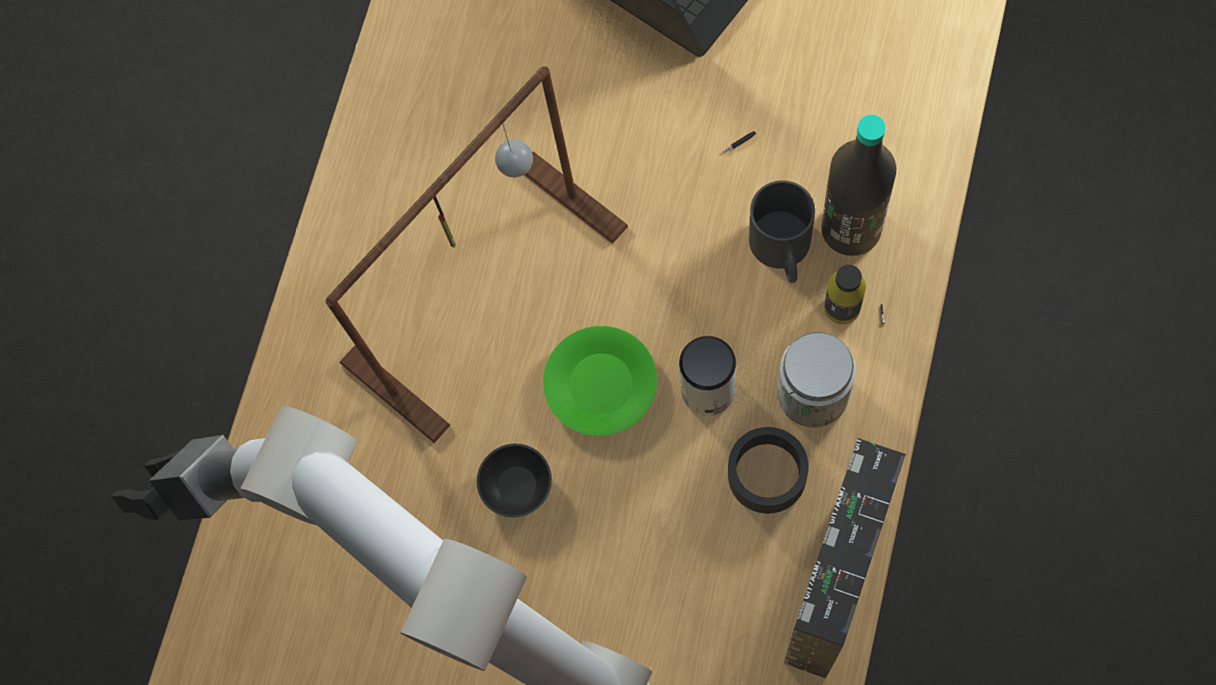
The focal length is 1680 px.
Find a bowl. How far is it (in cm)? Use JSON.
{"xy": [514, 480], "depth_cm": 204.2}
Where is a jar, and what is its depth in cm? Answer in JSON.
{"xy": [816, 379], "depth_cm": 193.0}
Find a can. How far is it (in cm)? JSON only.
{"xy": [708, 375], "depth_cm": 194.3}
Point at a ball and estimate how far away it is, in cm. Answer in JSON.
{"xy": [513, 158], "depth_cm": 187.4}
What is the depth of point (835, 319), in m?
2.068
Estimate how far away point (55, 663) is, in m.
2.660
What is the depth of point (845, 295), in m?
1.993
